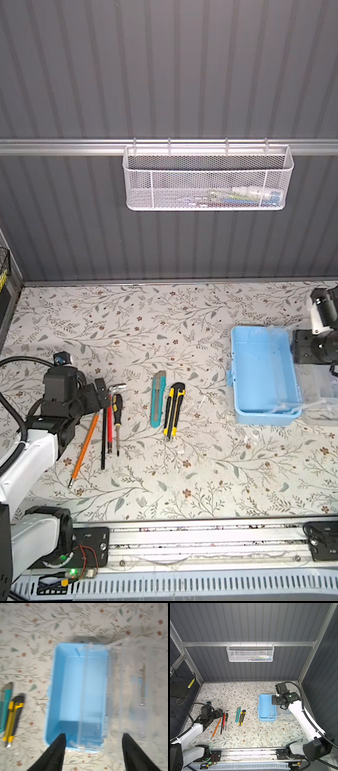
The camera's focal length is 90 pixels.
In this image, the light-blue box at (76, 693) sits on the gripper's left.
